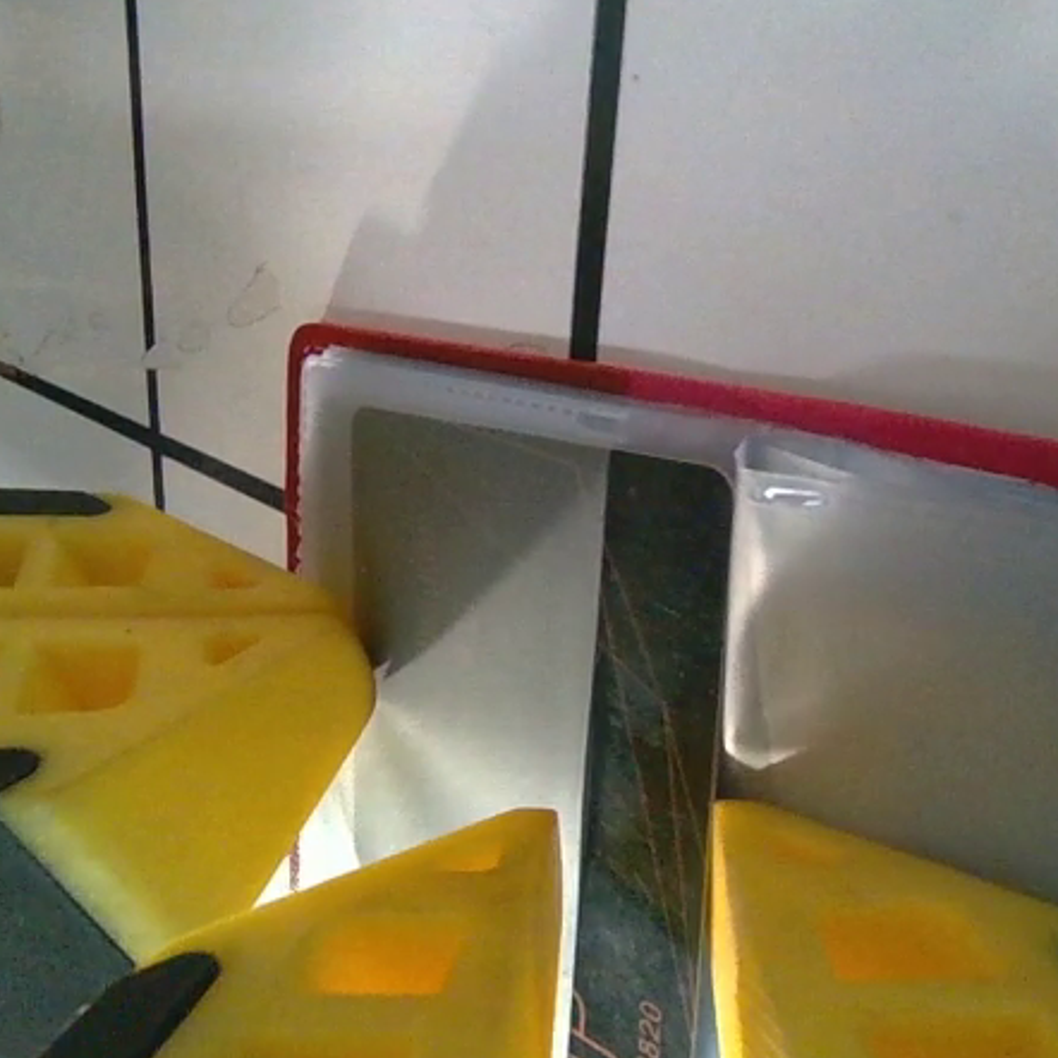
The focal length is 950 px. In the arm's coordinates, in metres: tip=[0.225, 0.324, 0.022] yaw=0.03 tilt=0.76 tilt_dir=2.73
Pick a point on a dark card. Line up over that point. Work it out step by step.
Dark card: at (657, 616)
Spot straight below the gripper: (667, 831)
Offset right in the image ≈ 0.000 m
Offset up in the image ≈ 0.023 m
Image right, in the arm's axes = (cos(yaw), sin(yaw)) = (cos(0.03), sin(0.03)) = (1.000, 0.030)
Image up, in the arm's axes = (-sin(yaw), cos(yaw)) = (-0.030, 1.000)
Move = offset right × image right + offset up × image up = 0.000 × (1.000, 0.030) + 0.023 × (-0.030, 1.000) = (-0.001, 0.023) m
New position = tip + move = (0.225, 0.324) + (-0.001, 0.023) = (0.224, 0.347) m
Length of the move = √((-0.001)² + 0.023²) = 0.023 m
Lined up to begin with (within 0.02 m)? 0.023 ≥ 0.02, so no
